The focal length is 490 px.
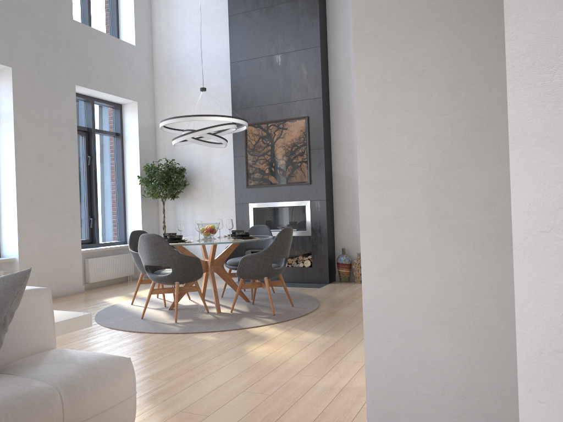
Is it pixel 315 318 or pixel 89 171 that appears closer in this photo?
pixel 315 318

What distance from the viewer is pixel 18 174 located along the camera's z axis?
618 cm

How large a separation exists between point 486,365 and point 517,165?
1.46 m

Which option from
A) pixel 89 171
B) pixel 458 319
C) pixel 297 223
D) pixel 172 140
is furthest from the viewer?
pixel 89 171

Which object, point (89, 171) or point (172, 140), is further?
point (89, 171)

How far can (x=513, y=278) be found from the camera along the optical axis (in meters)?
1.92

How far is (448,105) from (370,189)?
471 mm

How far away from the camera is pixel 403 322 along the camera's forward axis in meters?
2.10

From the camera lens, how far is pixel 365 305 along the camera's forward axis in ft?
7.11

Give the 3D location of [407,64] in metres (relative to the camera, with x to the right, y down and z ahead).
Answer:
(0.54, -0.63, 2.08)

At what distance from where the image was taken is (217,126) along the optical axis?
5286 millimetres

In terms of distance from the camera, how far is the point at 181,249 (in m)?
5.49

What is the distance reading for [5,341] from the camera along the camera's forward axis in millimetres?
2248

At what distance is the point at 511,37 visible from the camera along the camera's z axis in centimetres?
77

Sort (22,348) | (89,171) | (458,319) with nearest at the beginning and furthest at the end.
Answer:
(458,319)
(22,348)
(89,171)

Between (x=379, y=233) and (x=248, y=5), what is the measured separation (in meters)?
6.30

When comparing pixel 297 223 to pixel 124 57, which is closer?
pixel 297 223

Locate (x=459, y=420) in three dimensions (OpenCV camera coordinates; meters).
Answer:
(0.73, 0.86, 2.01)

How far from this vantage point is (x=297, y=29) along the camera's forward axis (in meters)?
7.12

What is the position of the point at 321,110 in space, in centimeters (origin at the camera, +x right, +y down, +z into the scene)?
(57, -145, 699)

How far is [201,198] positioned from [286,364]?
522 cm

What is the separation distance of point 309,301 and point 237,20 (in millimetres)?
4553

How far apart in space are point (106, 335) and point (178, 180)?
13.6ft
